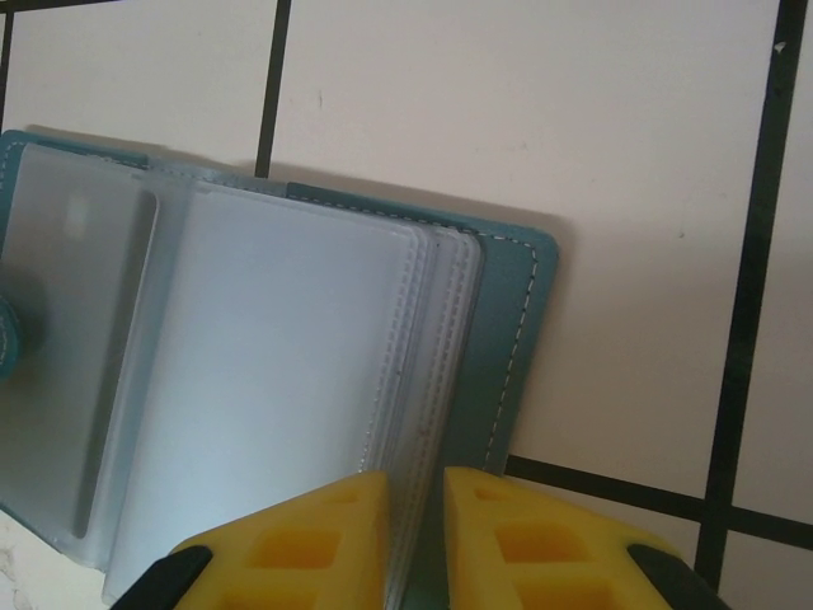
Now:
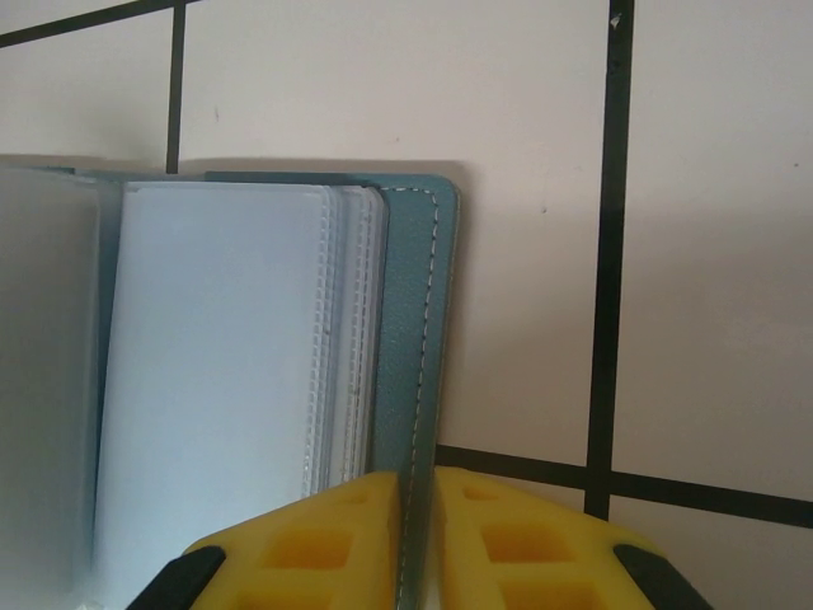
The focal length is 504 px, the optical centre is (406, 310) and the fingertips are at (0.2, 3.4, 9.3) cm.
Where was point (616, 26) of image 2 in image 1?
[781, 50]
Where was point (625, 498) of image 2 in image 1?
[745, 535]
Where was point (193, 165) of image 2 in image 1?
[278, 171]
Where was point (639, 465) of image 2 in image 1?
[762, 502]
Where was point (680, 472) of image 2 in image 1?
[804, 513]
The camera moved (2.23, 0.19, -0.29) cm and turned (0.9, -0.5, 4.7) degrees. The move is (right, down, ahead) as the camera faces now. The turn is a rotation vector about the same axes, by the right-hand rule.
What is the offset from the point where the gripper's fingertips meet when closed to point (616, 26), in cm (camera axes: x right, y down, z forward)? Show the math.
Same point in image 1: (781, 50)
Lens distortion: small
Without the rotation = (781, 50) rotated by (-0.9, 0.5, -4.7) degrees = (762, 28)
Parallax in x = 762 - 616 = 146 px
Pixels from centre = 762 - 406 = 356 px
Depth = (focal length · move right - pixels from centre · move ahead) / parallax = (504 · 2.23 - 356 · (-0.29)) / 146 = (1123.92 - (-103.24)) / 146 = 1227.16 / 146 = 8.4 cm
Right of the camera = (x - centre x) · depth / focal length = (616 - 406) · 8.4 / 504 = 3.5 cm
Down from the camera = (y - centre y) · depth / focal length = (26 - 310) · 8.4 / 504 = -4.7 cm
From the fingertips = (right, down, depth) - fingertips = (3.5, -4.7, 8.4) - (0.2, 3.4, 9.3) = (3.3, -8.1, -0.9) cm
Between the fingers? no
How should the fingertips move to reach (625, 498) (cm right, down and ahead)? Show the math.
Same point in image 1: (745, 535)
Lens distortion: small
Without the rotation = (745, 535) rotated by (-0.9, 0.5, -4.7) degrees = (772, 517)
Parallax in x = 772 - 625 = 147 px
Pixels from centre = 772 - 406 = 366 px
Depth = (focal length · move right - pixels from centre · move ahead) / parallax = (504 · 2.23 - 366 · (-0.29)) / 147 = (1123.92 - (-106.14)) / 147 = 1230.06 / 147 = 8.4 cm
Right of the camera = (x - centre x) · depth / focal length = (625 - 406) · 8.4 / 504 = 3.7 cm
Down from the camera = (y - centre y) · depth / focal length = (498 - 310) · 8.4 / 504 = 3.1 cm
From the fingertips = (right, down, depth) - fingertips = (3.7, 3.1, 8.4) - (0.2, 3.4, 9.3) = (3.5, -0.3, -0.9) cm
Between the fingers? maybe
